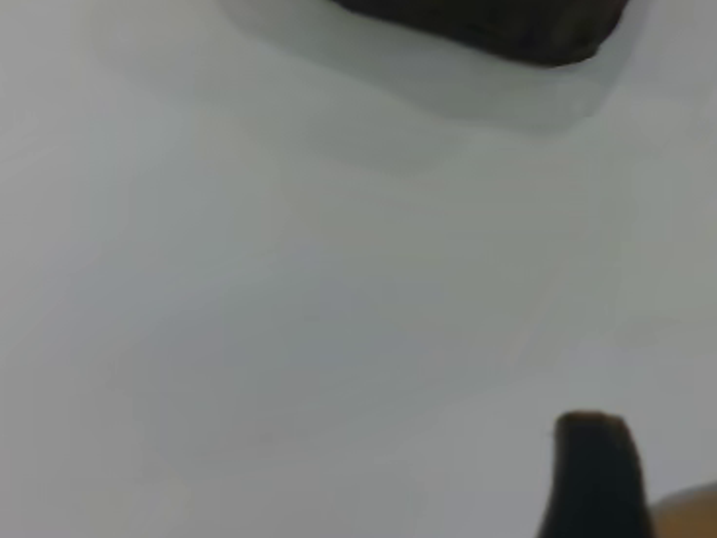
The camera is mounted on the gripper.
[INFO] distance camera to the point at [47, 211]: 54.2 cm
[INFO] camera-to-point at [338, 462] distance: 48.8 cm
[INFO] lens-to-point at [347, 379] distance: 50.2 cm
[INFO] camera range to the point at [141, 43]: 57.7 cm
[INFO] the point at [45, 277] ↔ the point at [47, 211] distance: 3.2 cm
